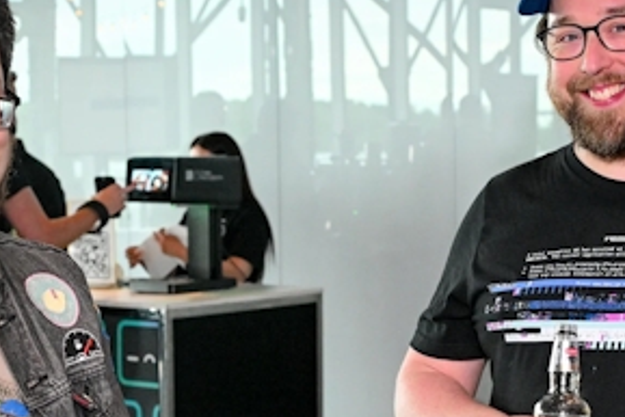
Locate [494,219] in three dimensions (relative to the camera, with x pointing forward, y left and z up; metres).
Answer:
(2.15, -0.26, -0.02)

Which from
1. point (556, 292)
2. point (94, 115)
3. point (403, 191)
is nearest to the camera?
point (556, 292)

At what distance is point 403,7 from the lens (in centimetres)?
630

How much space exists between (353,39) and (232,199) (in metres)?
1.63

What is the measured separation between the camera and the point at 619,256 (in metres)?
2.00

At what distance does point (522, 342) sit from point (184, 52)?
16.9ft

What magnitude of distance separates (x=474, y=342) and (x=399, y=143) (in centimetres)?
411

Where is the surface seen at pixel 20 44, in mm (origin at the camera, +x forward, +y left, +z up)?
(7818, 1524, 856)

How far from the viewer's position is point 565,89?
6.69 ft

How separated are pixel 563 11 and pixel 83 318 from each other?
31.4 inches

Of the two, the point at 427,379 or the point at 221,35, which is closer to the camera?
the point at 427,379

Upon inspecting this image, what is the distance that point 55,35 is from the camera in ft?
24.9

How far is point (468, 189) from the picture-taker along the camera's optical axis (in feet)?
19.9

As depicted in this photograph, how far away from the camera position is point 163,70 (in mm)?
7123

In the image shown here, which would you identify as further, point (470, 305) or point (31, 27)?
point (31, 27)

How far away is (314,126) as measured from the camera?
6.56m

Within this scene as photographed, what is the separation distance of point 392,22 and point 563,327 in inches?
179

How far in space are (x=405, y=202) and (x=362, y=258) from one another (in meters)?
0.32

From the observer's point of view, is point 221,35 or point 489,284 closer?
point 489,284

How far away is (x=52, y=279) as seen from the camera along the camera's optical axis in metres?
2.12

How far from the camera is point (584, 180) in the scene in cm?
207

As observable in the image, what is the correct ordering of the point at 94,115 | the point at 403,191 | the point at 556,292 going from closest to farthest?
the point at 556,292 < the point at 403,191 < the point at 94,115

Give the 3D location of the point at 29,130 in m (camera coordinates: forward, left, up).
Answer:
(7.78, 1.47, 0.40)
